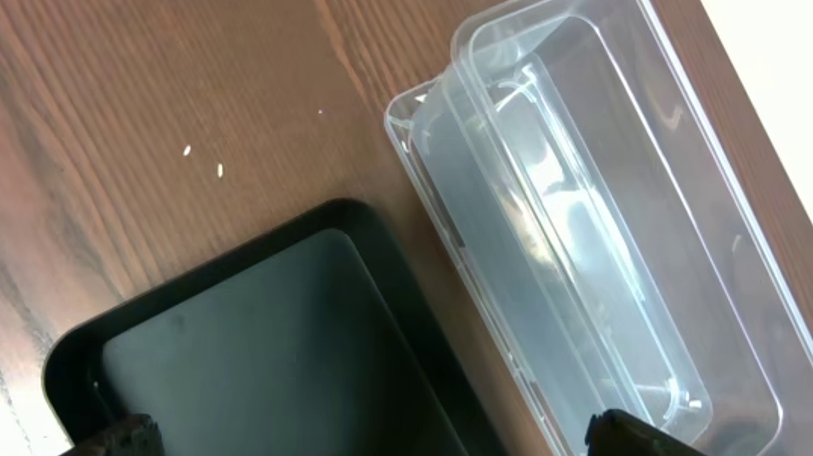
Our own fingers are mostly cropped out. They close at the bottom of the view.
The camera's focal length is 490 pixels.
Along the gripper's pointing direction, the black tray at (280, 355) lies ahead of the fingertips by 0.17 m.
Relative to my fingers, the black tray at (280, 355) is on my left.
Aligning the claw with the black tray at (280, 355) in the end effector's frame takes 0.05 m left and 0.10 m down.
